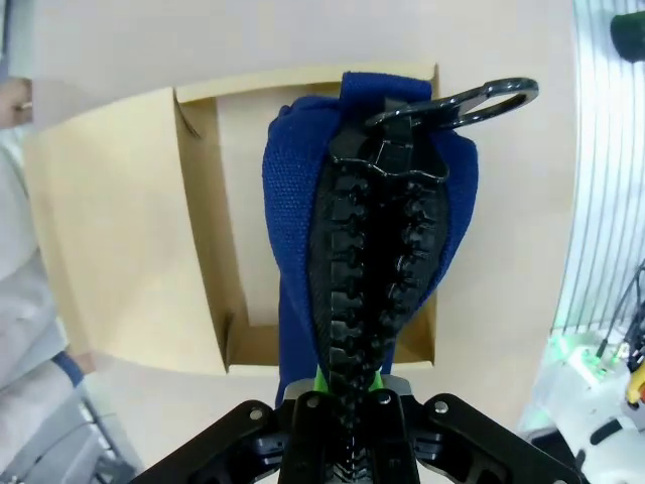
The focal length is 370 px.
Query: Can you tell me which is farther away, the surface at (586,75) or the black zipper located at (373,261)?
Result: the surface at (586,75)
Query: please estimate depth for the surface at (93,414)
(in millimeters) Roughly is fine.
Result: 1610 millimetres
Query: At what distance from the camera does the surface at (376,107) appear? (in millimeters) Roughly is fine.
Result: 105 millimetres
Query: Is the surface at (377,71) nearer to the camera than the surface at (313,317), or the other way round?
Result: the surface at (313,317)
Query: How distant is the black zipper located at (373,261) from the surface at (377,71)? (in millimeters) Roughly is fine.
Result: 169 millimetres
